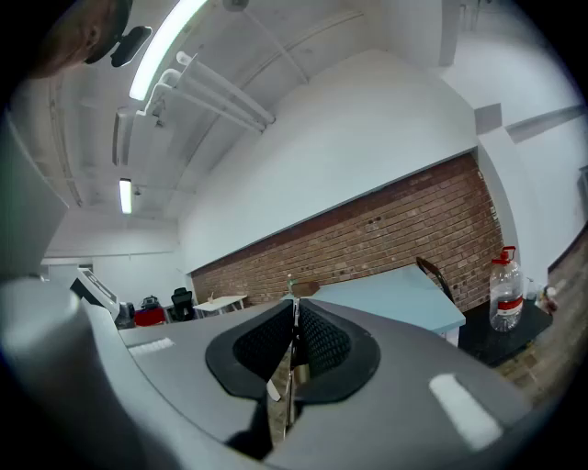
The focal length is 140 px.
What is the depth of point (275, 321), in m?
0.079
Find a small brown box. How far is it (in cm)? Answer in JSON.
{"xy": [305, 289], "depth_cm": 110.5}
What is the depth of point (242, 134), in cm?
181.6
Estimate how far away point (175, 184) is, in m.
2.296
